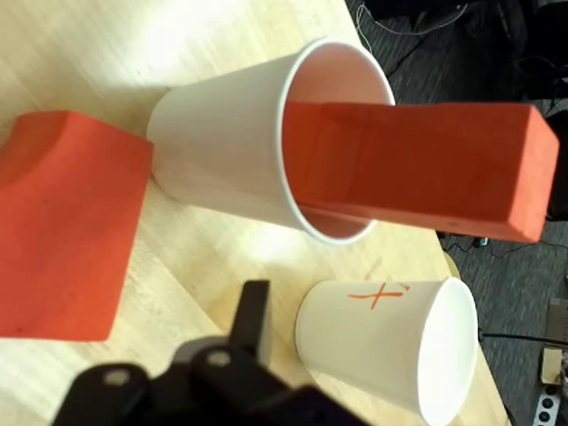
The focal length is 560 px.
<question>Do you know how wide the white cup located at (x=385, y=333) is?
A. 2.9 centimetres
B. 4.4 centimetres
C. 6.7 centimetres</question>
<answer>C.</answer>
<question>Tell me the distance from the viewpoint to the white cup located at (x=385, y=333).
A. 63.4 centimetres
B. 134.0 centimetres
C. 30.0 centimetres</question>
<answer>C.</answer>
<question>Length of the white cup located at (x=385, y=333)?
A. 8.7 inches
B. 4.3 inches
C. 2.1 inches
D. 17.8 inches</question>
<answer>B.</answer>
